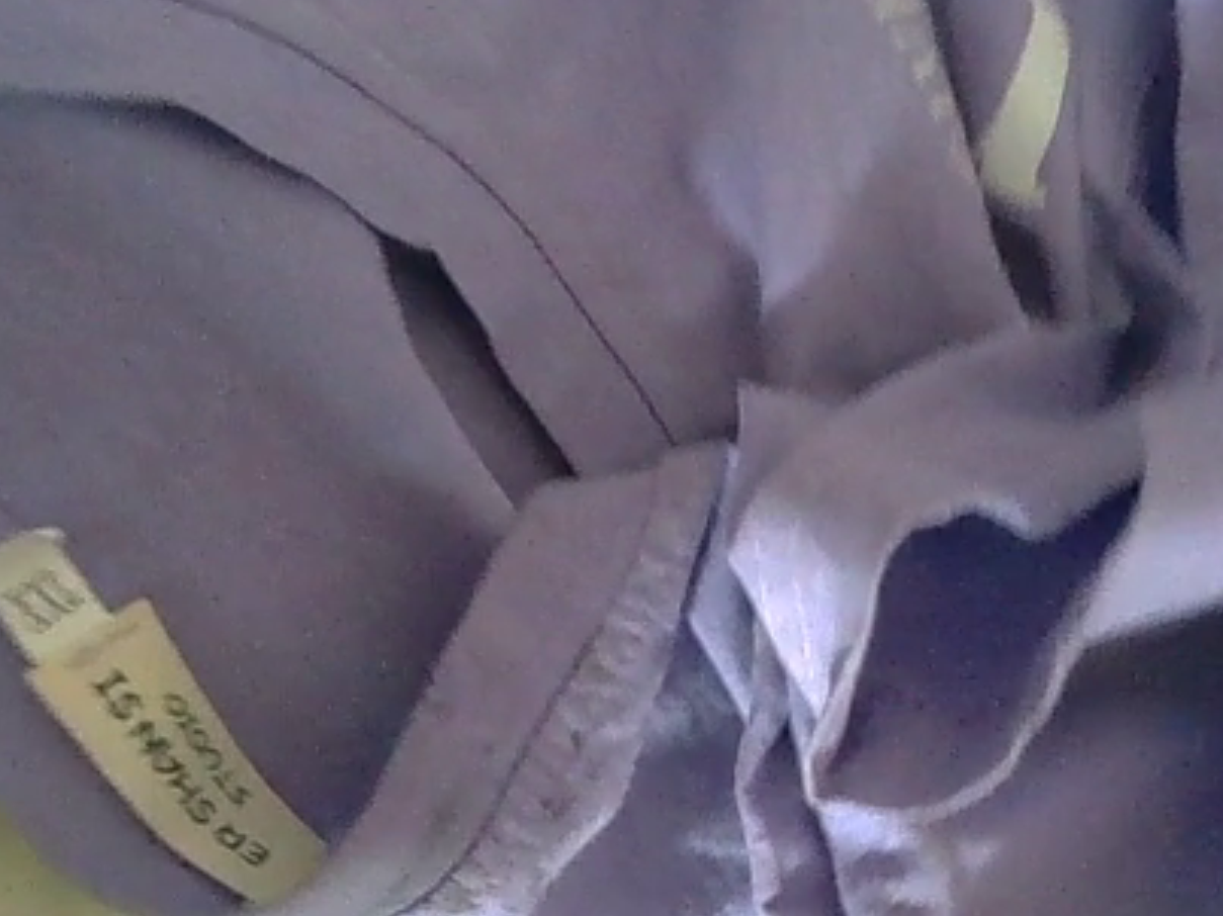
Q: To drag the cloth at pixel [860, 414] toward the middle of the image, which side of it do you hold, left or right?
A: Left.
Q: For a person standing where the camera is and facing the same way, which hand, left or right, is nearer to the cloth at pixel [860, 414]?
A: Right.
